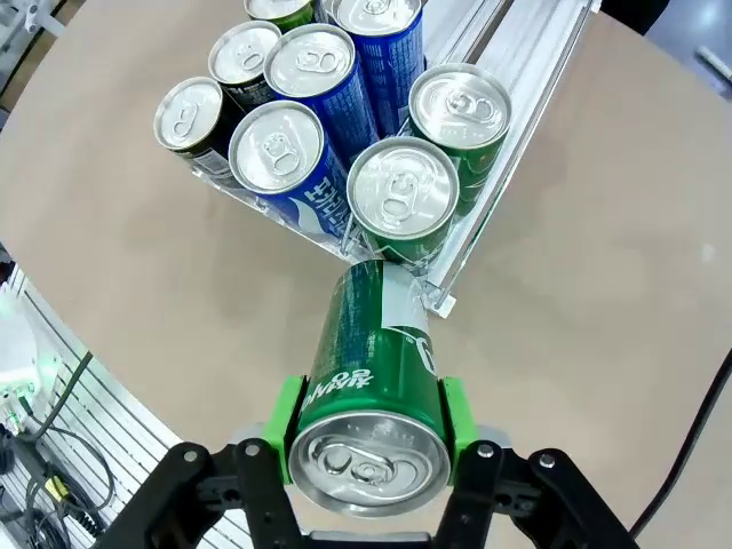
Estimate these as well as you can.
Prompt: what is distance of the surface at 599,415 to the camera
Answer in centimeters.
Response: 29.2cm from the camera.

Prompt: Does the surface at 523,332 sit beyond the 58cm mark from the camera?
Response: nope

Prompt: the depth at the surface at 256,152 in centimeters?
Response: It's 20.0cm away.

Prompt: Using depth, how far is the surface at 509,352 from the surface at 471,69 in centimeters?
Response: ~21.3cm

Prompt: Does the surface at 509,352 appear deeper in the image than the surface at 471,69?
Response: yep

Prompt: So how far is the surface at 523,332 from the surface at 256,152 in centimeters?
Response: Around 23.5cm.

Prompt: Please report the distance between the lens and the surface at 478,413. Answer in centimeters.
Response: I'd say 30.8cm.

